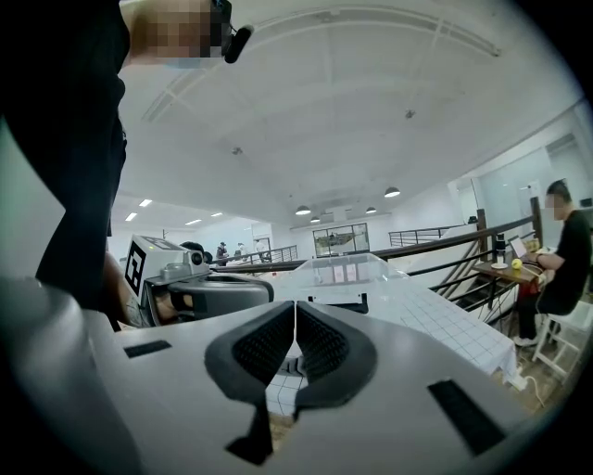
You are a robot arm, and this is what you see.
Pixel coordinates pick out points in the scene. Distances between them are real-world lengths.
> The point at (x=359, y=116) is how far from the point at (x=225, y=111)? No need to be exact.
265 cm.
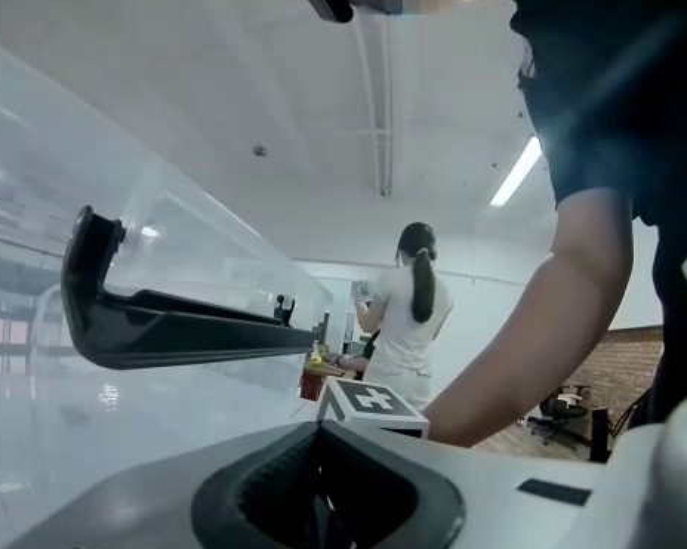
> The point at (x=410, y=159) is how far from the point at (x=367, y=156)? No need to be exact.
63 cm.
